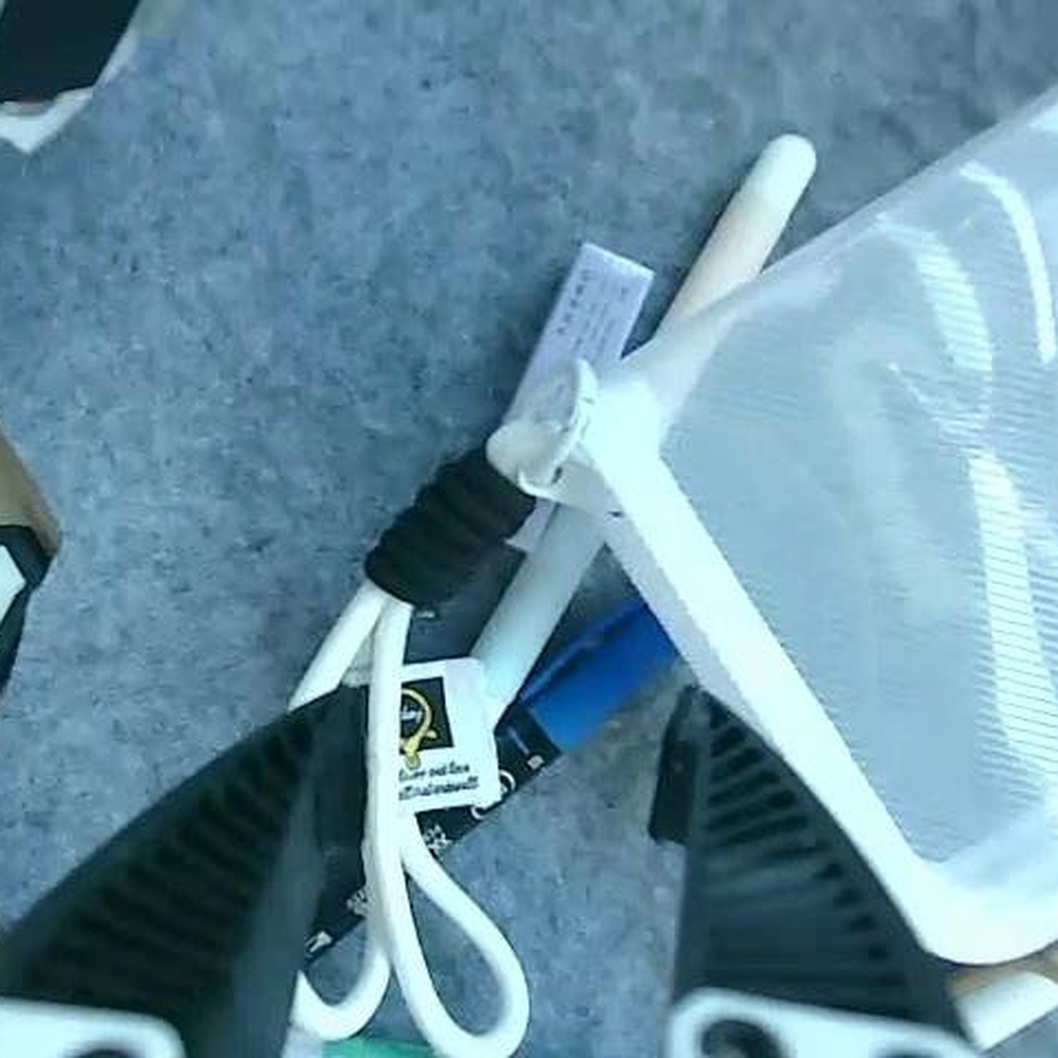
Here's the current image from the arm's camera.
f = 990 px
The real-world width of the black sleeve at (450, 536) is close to 1.7 cm.
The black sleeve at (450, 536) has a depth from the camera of 17.6 cm.
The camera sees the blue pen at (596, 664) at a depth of 19.5 cm.
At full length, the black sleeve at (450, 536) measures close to 3.0 cm.
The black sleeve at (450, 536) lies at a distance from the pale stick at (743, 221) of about 9.1 cm.
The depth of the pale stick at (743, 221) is 20.1 cm.
